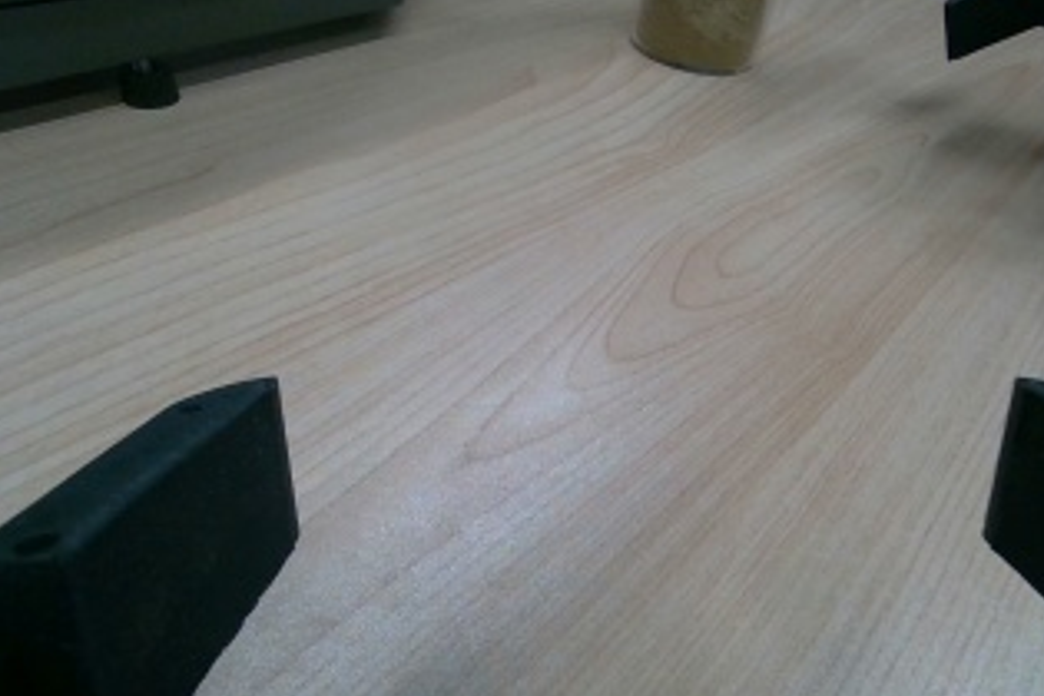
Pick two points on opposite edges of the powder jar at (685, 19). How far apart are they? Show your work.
True size ≈ 7.5 cm
Edge pixels: (638, 19), (763, 19)
Size in the image = 763 - 638 = 125 px
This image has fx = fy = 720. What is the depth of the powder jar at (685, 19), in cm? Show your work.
Depth = focal length * true size / size in the image = 720 * 7.5 / 125 = 43.2 cm
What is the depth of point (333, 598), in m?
0.178
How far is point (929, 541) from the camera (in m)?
0.215
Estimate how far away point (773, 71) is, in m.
0.452
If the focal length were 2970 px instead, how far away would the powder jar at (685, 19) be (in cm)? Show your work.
Depth = focal length * true size / size in the image = 2970 * 7.5 / 125 = 178.2 cm
